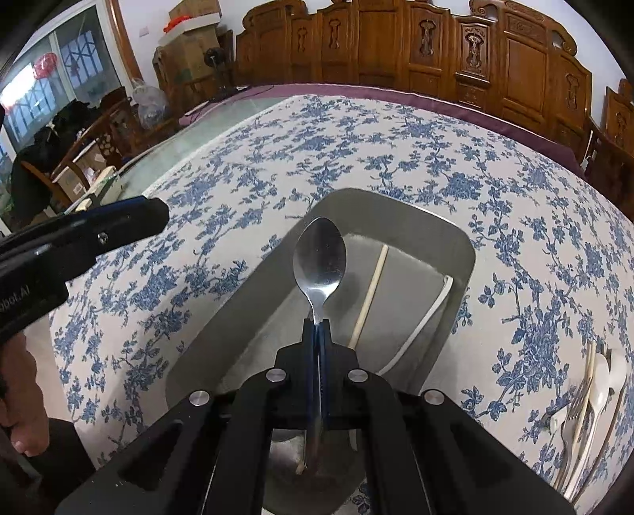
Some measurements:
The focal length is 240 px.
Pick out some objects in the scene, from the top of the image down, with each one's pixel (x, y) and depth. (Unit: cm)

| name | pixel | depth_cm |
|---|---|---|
| clear plastic bag | [152, 102] | 108.1 |
| gray metal tray | [266, 315] | 18.5 |
| wooden chopstick | [359, 323] | 17.6 |

